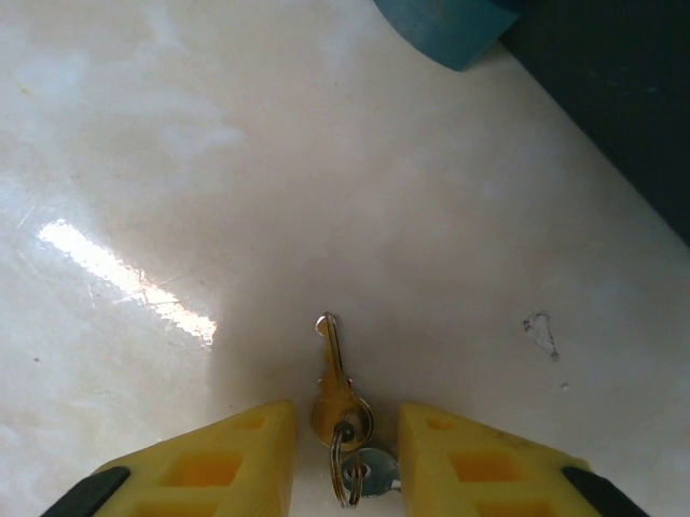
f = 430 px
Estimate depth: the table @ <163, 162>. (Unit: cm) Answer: 8.3 cm.
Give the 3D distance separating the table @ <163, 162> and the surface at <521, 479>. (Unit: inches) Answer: 3.3 in.
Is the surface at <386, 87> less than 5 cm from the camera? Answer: No.
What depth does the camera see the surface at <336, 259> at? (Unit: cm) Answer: 8.7 cm.
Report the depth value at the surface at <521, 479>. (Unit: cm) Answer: 6.4 cm.
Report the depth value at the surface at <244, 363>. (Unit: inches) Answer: 3.6 in.
